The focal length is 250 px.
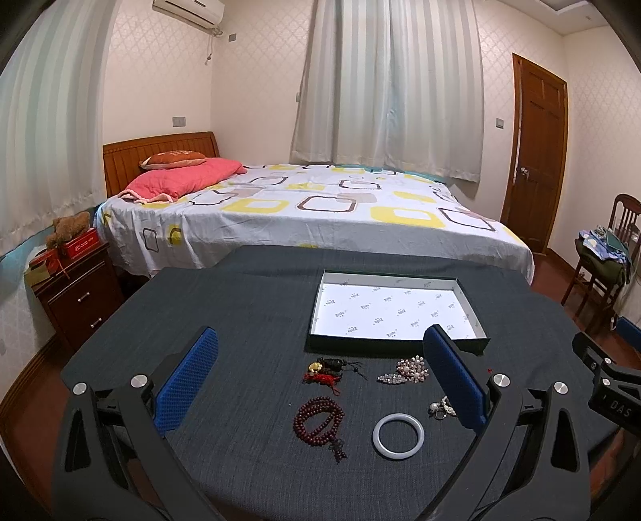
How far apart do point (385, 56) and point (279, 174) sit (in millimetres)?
1352

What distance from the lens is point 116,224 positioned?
3.023 ft

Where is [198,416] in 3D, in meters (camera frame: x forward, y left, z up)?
(0.266, 0.171, -0.218)

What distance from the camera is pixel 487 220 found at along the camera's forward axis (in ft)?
2.915

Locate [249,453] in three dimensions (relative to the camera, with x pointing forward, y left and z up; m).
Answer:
(0.229, 0.088, -0.240)

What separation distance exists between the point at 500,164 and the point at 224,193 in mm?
2320

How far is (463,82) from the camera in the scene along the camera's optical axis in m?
1.436

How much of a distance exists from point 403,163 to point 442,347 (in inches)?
81.69

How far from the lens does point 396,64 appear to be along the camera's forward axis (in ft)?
4.900

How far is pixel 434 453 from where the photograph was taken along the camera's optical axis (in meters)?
0.221

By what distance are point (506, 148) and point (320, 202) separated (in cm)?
203.1

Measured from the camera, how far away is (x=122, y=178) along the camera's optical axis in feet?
3.656

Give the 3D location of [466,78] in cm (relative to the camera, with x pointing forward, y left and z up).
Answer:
(140.9, -125.6, 156.4)

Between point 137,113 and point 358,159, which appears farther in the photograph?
point 358,159

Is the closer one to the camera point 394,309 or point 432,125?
point 394,309

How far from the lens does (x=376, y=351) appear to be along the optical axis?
0.387 meters

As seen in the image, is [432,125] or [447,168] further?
[447,168]

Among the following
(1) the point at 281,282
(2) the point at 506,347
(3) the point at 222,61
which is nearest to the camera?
(2) the point at 506,347

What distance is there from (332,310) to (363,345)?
125 millimetres

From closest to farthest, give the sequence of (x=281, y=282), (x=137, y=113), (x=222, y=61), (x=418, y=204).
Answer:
1. (x=281, y=282)
2. (x=418, y=204)
3. (x=137, y=113)
4. (x=222, y=61)

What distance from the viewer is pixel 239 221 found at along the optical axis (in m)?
0.838

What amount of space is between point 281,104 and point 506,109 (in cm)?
211.8

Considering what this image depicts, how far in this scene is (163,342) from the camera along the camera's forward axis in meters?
0.380
